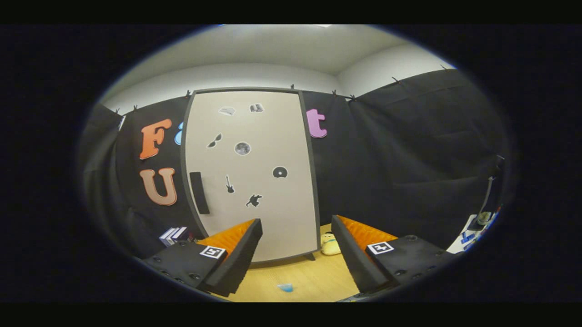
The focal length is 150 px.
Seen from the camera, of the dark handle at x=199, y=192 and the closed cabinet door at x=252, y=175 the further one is the closed cabinet door.
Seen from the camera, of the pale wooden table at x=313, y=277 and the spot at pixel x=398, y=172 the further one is the spot at pixel x=398, y=172.
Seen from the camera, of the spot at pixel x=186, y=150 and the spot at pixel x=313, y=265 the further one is the spot at pixel x=313, y=265.
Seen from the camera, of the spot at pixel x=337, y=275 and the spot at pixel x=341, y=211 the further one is the spot at pixel x=341, y=211.
